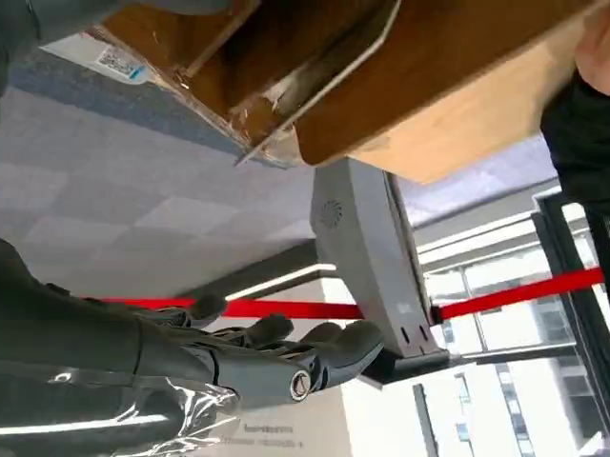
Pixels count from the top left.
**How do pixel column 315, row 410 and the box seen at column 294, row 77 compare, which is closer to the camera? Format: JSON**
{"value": "box seen at column 294, row 77"}

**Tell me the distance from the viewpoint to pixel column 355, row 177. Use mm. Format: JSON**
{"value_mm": 1330}

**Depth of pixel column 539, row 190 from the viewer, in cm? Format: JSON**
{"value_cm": 288.8}

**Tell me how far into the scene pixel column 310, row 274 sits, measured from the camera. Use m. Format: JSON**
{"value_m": 3.219}

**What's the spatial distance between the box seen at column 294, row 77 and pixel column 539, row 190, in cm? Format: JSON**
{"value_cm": 316.3}

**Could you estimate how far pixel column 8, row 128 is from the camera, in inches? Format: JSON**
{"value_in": 54.1}

